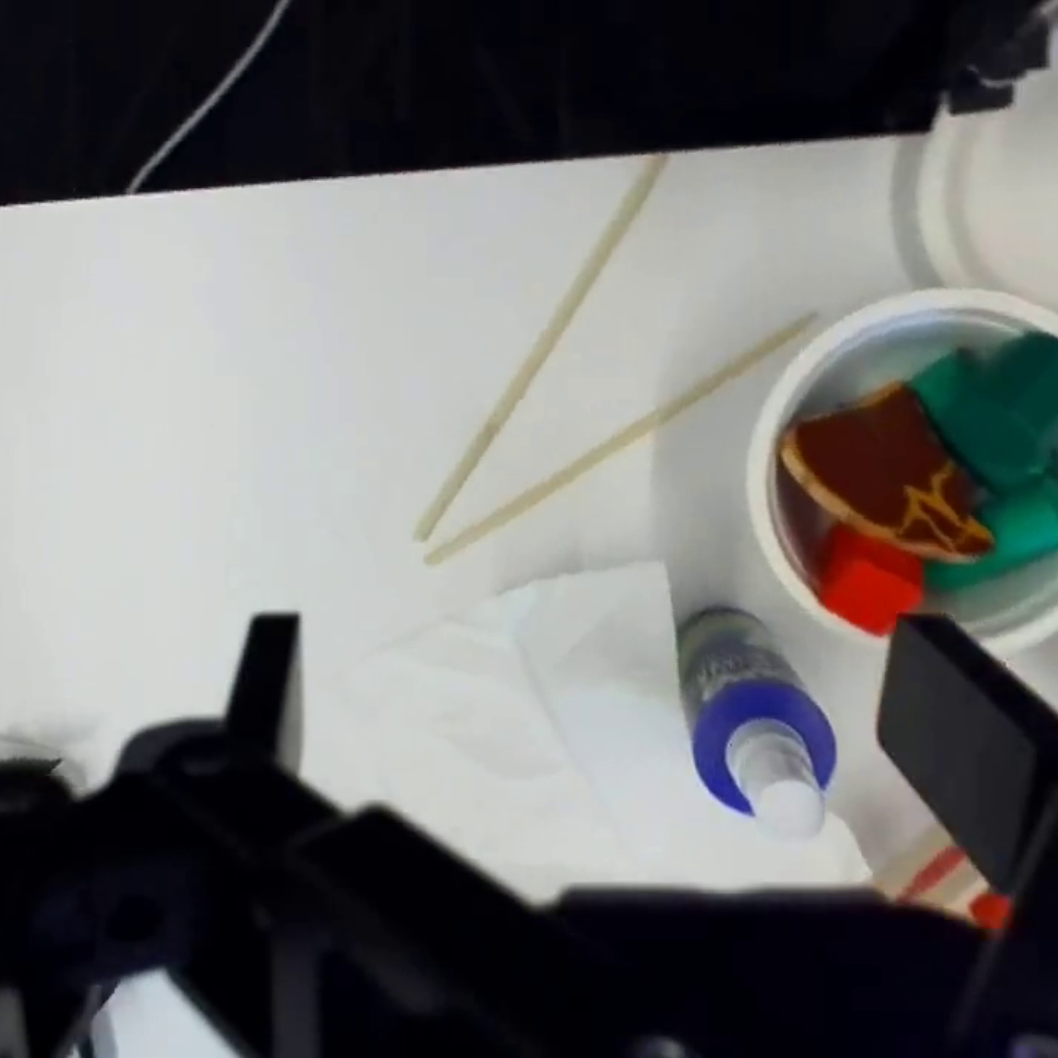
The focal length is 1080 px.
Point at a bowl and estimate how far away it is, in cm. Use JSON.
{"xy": [911, 328], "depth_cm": 46.6}
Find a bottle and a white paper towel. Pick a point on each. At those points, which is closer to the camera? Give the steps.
Bottle: pixel (761, 725), depth ≈ 40.0 cm
White paper towel: pixel (500, 725), depth ≈ 56.7 cm
Compare the depths: 40.0 < 56.7
Closer to the camera: bottle
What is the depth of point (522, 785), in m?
0.569
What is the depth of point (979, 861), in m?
0.134
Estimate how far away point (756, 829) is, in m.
0.549
